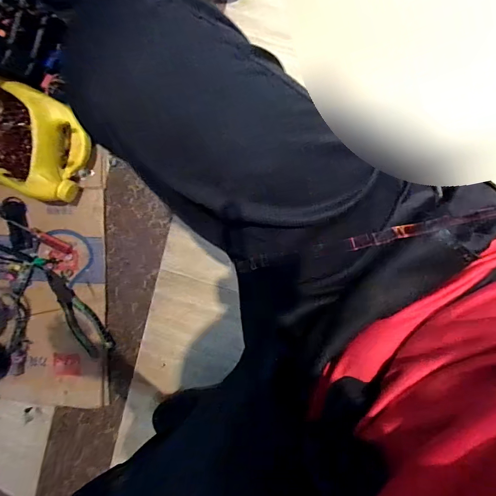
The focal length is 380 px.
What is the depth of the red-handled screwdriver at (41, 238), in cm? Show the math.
Opposite edges: (7, 222), (73, 252)
Physical size across the line of sight ≈ 15.1 cm
Size in pixels = √((73 - 7)² + (252 - 222)²) = 72 px
Depth = focal length × physical size / size in pixels = 380 × 15.1 / 72 = 79.7 cm
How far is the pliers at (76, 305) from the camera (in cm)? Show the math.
Opposite edges: (42, 270), (99, 352)
Physical size across the line of sight ≈ 20.5 cm
Size in pixels = √((99 - 42)² + (352 - 270)²) = 100 px
Depth = focal length × physical size / size in pixels = 380 × 20.5 / 100 = 77.9 cm
